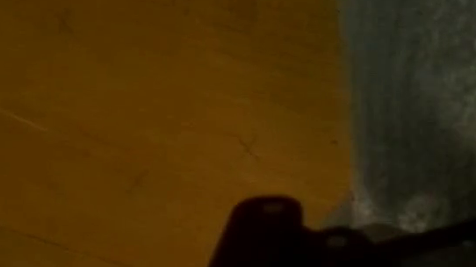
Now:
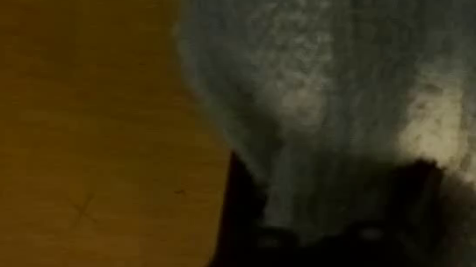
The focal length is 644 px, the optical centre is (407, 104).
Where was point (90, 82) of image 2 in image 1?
[266, 37]
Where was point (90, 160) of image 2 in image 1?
[259, 105]
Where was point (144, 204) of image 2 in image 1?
[301, 148]
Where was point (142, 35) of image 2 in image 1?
out of view
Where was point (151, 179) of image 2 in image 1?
[309, 128]
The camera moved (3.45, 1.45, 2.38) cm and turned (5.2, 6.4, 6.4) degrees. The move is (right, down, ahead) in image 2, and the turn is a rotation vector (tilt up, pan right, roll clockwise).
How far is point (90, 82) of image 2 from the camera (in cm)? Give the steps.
Match in image 1: (266, 37)
Lens distortion: small
With the camera's turn undone = (266, 37) rotated by (-5.2, -6.4, -6.4) degrees = (186, 115)
Disparity in x = 186 - 90 = 96 px
Pixels from centre = 186 - 407 = -221 px
Depth = (focal length × move right - pixels from centre × move ahead) / disparity = (644 × 3.45 - (-221) × 2.38) / 96 = (2221.8 - (-525.98)) / 96 = 2747.78 / 96 = 28.6 cm
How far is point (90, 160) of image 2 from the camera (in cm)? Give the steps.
Match in image 1: (259, 105)
Lens distortion: small
With the camera's turn undone = (259, 105) rotated by (-5.2, -6.4, -6.4) degrees = (184, 186)
Disparity in x = 184 - 90 = 94 px
Pixels from centre = 184 - 407 = -223 px
Depth = (focal length × move right - pixels from centre × move ahead) / disparity = (644 × 3.45 - (-223) × 2.38) / 94 = (2221.8 - (-530.74)) / 94 = 2752.54 / 94 = 29.3 cm
